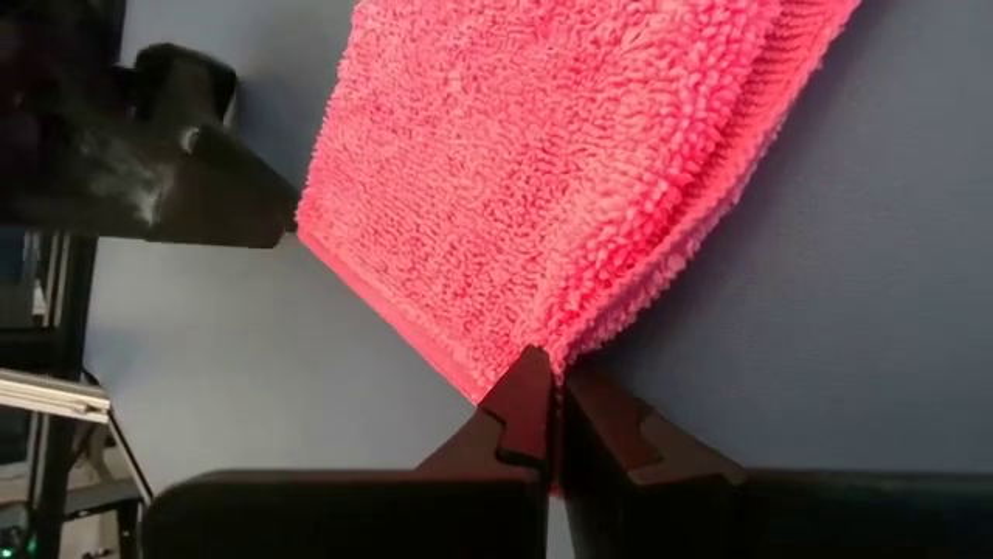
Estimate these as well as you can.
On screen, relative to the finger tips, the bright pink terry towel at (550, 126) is higher.
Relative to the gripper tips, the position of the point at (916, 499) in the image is lower.
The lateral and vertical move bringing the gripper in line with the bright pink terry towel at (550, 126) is 1 millimetre right and 48 millimetres up.
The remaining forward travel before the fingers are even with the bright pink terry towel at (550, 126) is 24 millimetres.
